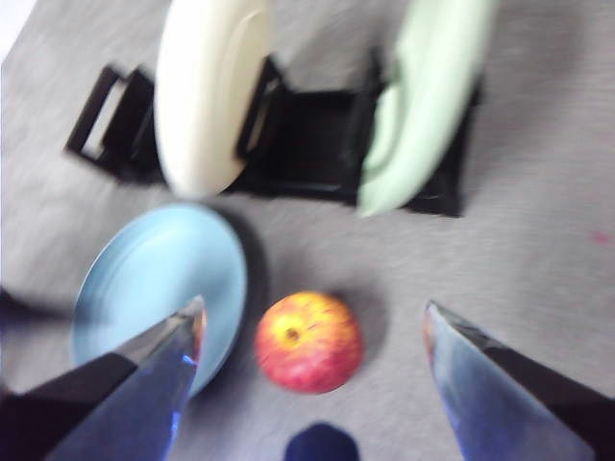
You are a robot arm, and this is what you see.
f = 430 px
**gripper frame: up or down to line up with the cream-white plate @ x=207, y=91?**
up

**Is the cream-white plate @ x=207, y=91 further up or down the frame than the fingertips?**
Up

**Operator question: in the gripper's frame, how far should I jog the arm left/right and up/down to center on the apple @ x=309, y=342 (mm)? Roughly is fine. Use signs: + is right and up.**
(-3, -99)

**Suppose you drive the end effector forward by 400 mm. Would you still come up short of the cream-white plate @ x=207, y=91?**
No

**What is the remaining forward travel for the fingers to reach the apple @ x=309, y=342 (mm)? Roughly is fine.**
121

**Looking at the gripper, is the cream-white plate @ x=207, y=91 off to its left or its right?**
left

